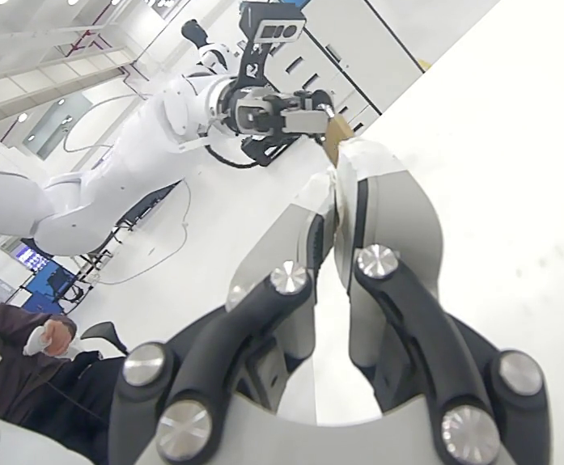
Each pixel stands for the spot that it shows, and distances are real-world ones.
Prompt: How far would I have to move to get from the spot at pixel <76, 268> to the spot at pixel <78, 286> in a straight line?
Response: 317 millimetres

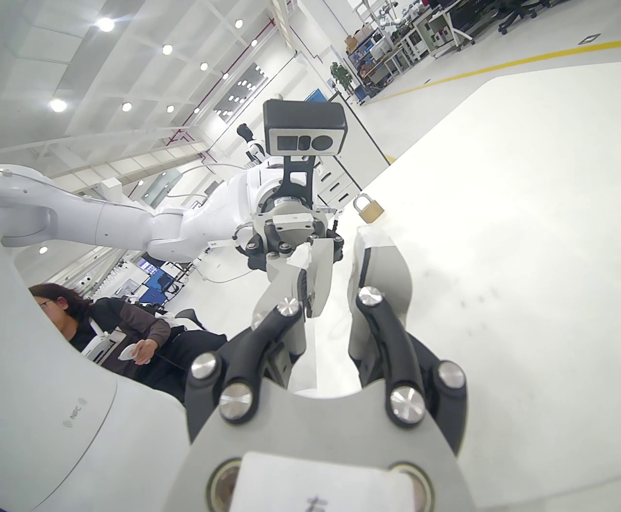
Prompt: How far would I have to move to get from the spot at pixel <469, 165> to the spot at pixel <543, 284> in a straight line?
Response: 245 millimetres

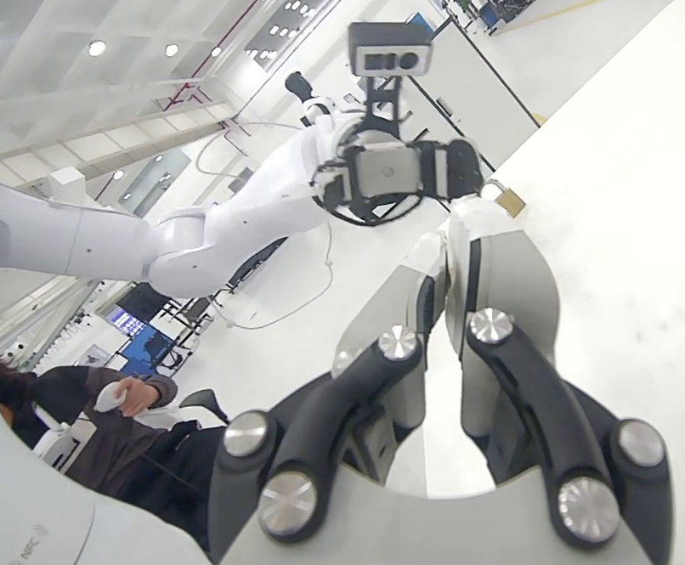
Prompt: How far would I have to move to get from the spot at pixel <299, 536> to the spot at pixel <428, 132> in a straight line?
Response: 2050 millimetres

